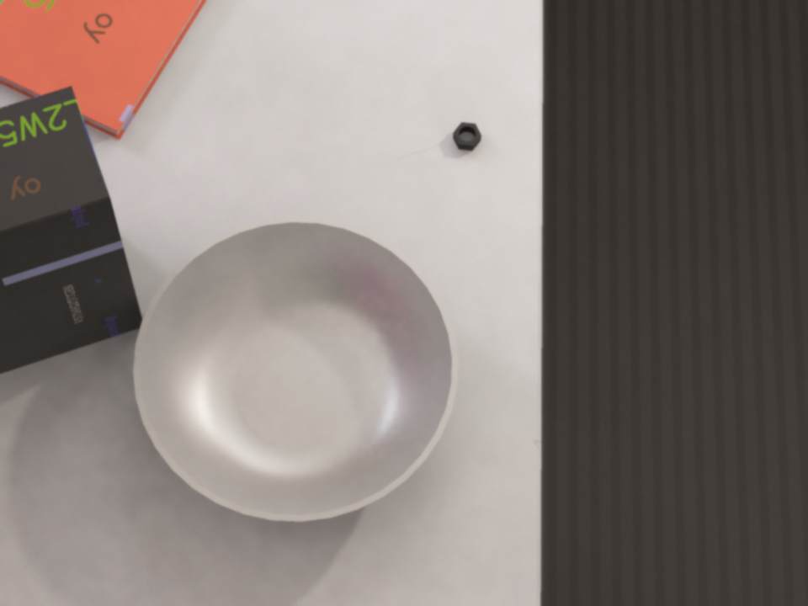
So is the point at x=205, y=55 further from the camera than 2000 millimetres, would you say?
no

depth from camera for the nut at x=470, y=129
The camera is 1067 millimetres from the nut at x=470, y=129.

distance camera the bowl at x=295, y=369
Roughly 1016 millimetres.

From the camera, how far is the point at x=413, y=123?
It's about 1073 millimetres away.

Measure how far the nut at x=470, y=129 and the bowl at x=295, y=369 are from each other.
I get 159 millimetres.

